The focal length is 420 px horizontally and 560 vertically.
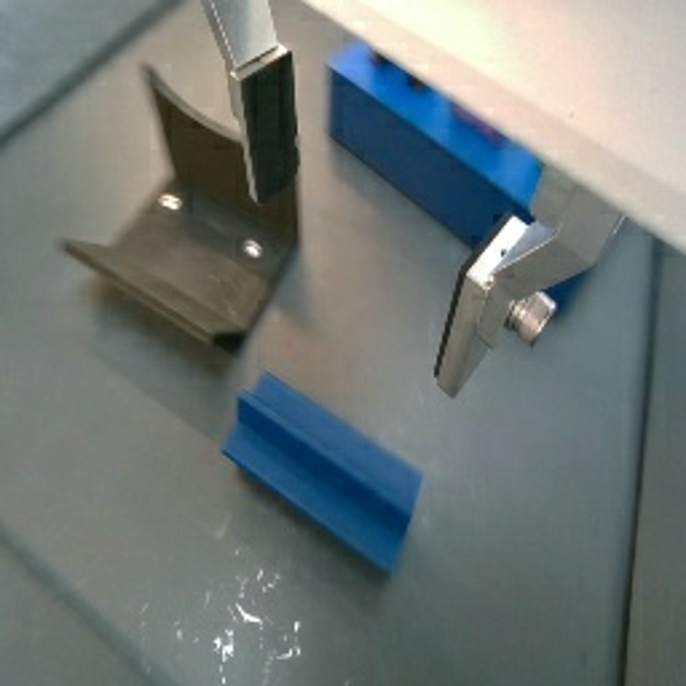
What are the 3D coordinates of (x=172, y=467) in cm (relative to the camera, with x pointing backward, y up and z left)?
(-24.5, -5.5, 9.6)

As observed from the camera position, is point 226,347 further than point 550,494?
Yes

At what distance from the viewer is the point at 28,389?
26.2 cm

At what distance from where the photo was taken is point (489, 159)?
0.961 feet

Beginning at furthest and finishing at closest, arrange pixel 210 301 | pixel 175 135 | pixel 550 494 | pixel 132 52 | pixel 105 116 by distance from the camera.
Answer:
pixel 132 52
pixel 105 116
pixel 175 135
pixel 210 301
pixel 550 494

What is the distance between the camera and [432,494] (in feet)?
0.798

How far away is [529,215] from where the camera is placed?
27.5 centimetres

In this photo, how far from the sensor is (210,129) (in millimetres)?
288

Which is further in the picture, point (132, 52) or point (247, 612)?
point (132, 52)

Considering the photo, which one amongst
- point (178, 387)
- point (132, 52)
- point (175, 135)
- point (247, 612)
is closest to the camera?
point (247, 612)

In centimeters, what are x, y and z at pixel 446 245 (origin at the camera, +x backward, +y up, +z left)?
(-32.6, 5.7, -8.6)

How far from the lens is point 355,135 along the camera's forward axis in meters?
0.354

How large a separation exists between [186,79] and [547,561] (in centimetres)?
42.7

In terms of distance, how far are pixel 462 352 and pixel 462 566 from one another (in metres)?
0.141

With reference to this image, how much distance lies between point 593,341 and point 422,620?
19.0cm

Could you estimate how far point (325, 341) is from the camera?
285mm

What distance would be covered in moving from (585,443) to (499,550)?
8.1 centimetres

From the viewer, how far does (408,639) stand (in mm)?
212

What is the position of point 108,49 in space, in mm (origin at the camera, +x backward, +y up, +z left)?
(-419, 223, 230)

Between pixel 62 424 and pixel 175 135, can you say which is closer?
pixel 62 424

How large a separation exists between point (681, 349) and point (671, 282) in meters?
0.052

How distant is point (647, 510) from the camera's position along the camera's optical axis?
0.764ft

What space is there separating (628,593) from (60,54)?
0.540 metres
